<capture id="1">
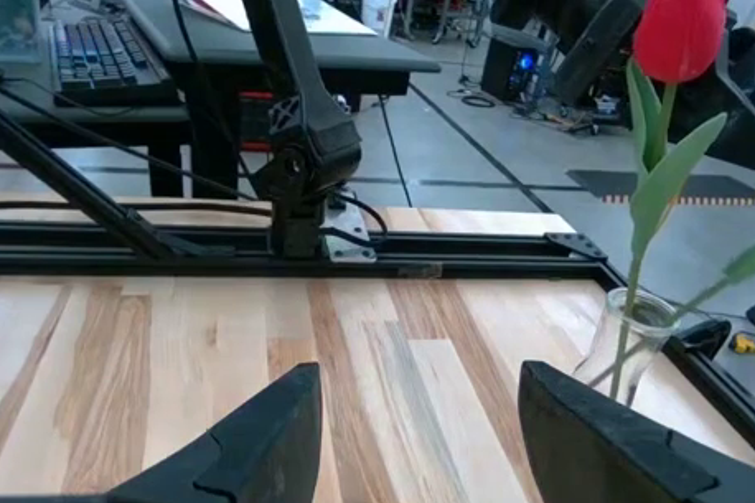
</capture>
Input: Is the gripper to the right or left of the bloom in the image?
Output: left
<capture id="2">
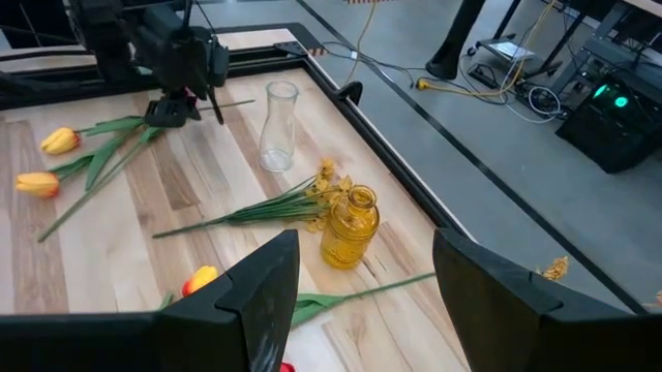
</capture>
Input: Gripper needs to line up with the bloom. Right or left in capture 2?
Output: left
